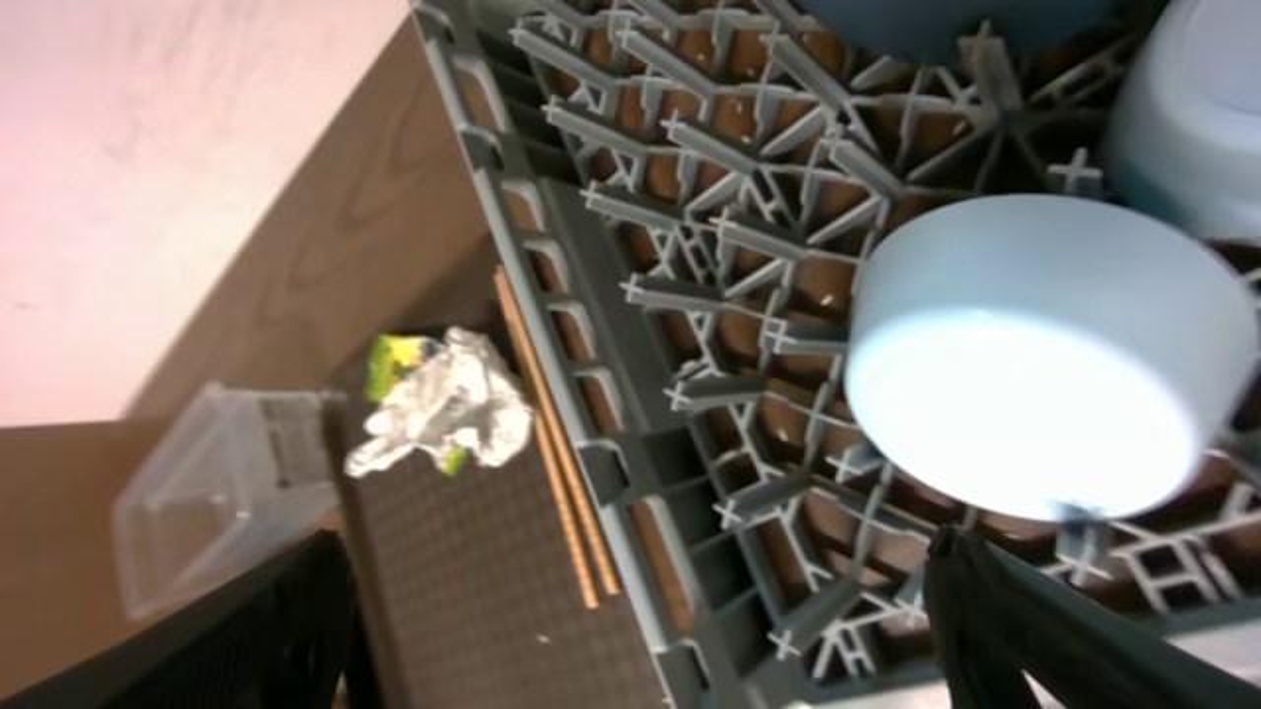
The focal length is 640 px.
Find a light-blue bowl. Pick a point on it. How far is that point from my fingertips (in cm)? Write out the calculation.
Where the fingertips would meet: pixel (623, 586), depth: about 9.5 cm
Light-blue bowl: pixel (1035, 385), depth: about 17.9 cm
Forward = object depth - fingertip depth = 17.9 - 9.5 = 8.4 cm
Right of the fingertips: about 11.6 cm
Down from the fingertips: about -2.5 cm
Total distance = sqrt(forward^2 + right^2 + down^2) = sqrt(8.4^2 + 11.6^2 + (-2.5)^2) = 14.5 cm
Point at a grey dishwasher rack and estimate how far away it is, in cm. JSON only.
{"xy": [670, 235], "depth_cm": 36.4}
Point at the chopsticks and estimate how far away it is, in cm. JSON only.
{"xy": [562, 491], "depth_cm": 42.9}
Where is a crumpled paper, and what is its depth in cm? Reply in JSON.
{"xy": [452, 402], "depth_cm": 44.7}
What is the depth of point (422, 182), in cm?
53.2
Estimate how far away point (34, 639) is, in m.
0.87
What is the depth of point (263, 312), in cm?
70.9
